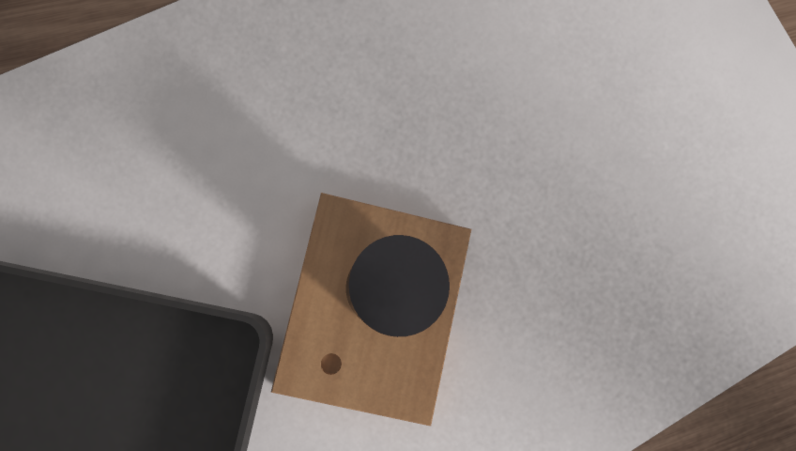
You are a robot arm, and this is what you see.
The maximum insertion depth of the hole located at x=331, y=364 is 4 mm.
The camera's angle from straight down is 10 degrees.
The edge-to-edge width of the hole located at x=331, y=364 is 8 mm.
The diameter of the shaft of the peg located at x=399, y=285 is 30 mm.
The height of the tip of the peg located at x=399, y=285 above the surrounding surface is 46 mm.
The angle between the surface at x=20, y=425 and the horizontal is 0 degrees.
